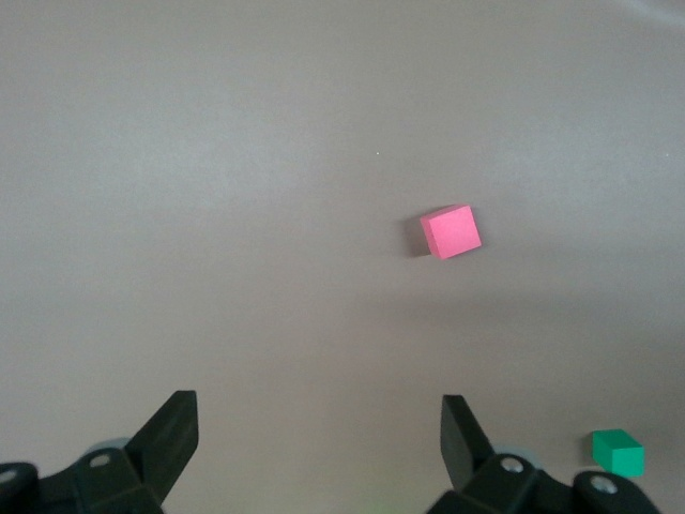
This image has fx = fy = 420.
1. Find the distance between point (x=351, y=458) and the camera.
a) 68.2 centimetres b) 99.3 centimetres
a)
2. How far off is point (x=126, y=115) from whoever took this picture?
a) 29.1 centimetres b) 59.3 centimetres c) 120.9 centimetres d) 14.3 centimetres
b)
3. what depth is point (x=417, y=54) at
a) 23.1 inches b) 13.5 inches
a)
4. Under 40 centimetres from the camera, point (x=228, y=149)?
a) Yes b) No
b)
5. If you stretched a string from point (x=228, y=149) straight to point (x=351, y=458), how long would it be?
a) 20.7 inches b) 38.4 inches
a)
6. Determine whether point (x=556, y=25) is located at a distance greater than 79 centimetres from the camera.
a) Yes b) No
b)
